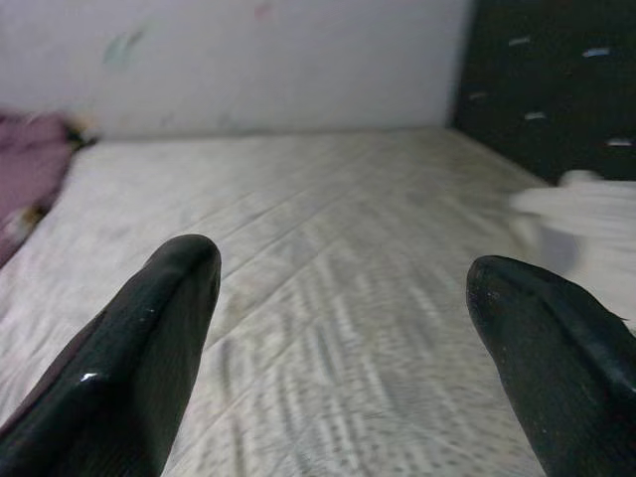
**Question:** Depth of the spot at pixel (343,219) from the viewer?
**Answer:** 91.4 centimetres.

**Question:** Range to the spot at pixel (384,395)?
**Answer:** 53.1 centimetres.

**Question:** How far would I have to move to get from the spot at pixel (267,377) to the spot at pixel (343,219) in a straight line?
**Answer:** 45.1 centimetres.

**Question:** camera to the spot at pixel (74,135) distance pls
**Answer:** 117.4 centimetres.

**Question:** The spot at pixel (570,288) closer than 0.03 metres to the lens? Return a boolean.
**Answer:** False

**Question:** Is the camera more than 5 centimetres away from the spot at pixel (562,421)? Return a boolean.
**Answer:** True

